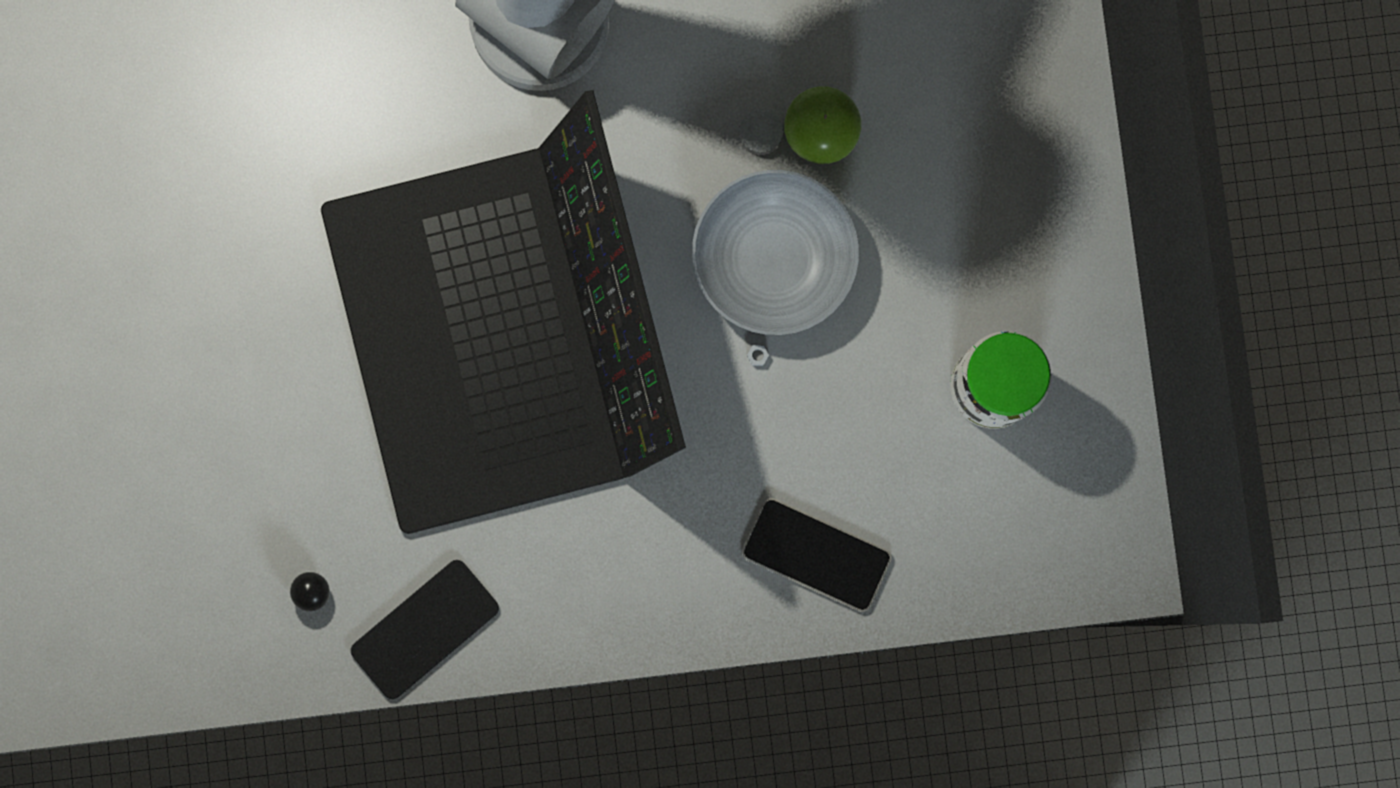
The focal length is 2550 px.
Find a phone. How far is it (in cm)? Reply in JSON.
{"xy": [424, 629], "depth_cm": 256.2}
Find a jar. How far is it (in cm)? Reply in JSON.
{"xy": [1000, 380], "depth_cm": 247.3}
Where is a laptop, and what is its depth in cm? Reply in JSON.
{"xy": [503, 329], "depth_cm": 258.7}
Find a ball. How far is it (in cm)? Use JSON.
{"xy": [309, 591], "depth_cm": 253.3}
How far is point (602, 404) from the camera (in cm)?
258.3
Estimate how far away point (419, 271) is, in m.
2.593
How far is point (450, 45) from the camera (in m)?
2.627
